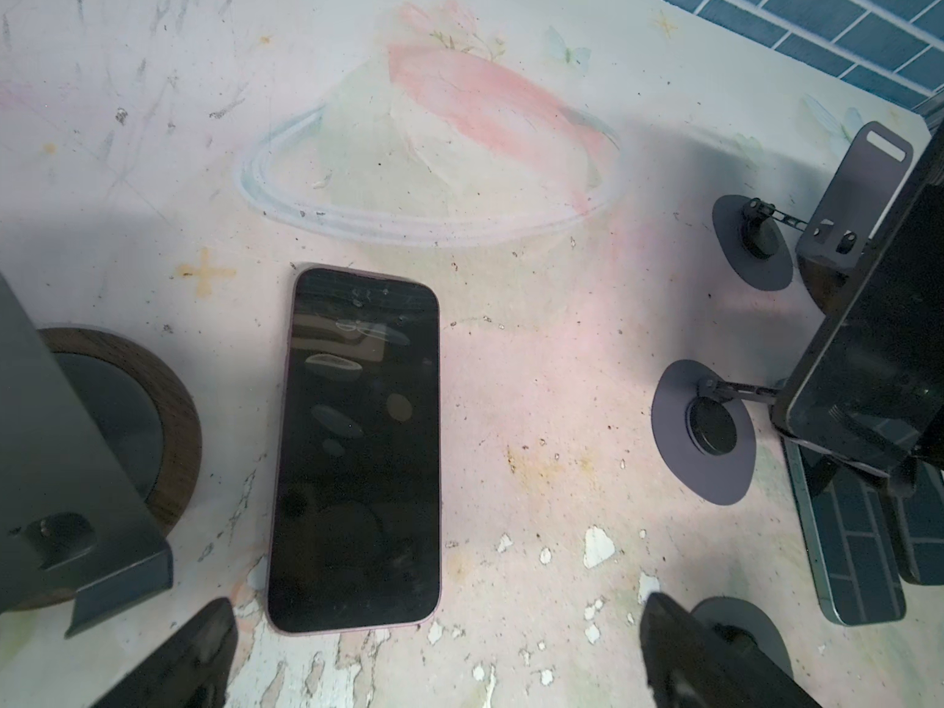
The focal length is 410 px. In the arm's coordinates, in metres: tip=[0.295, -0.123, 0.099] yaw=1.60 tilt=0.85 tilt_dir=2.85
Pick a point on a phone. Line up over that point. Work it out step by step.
Phone: at (355, 518)
Spot straight below the gripper: (361, 577)
Gap right in the picture: about -0.003 m
Gap up in the picture: about 0.021 m
Picture right, in the arm's axes = (cos(yaw), sin(yaw)) = (cos(1.60), sin(1.60)) = (-0.029, 1.000)
Picture up, in the arm's axes = (-sin(yaw), cos(yaw)) = (-1.000, -0.029)
Move = gap right * picture right + gap up * picture up = -0.003 * (-0.029, 1.000) + 0.021 * (-1.000, -0.029) = (-0.021, -0.004) m
Goal = tip + move = (0.295, -0.123) + (-0.021, -0.004) = (0.274, -0.127) m
Length of the move = sqrt((-0.021)^2 + (-0.004)^2) = 0.021 m
Lined up to begin with (within 0.02 m)? 0.021 >= 0.02, so no
